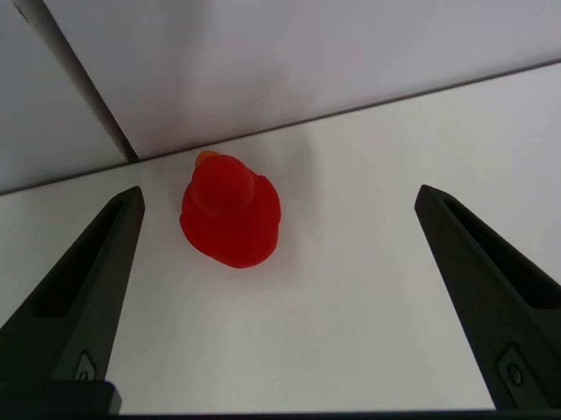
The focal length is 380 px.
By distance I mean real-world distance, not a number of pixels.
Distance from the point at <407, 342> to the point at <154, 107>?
16.6 centimeters
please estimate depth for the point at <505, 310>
8.4 centimeters
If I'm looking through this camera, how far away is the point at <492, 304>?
8.8 centimeters
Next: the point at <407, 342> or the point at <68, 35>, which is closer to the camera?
The point at <68, 35>
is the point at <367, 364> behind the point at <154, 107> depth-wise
Yes
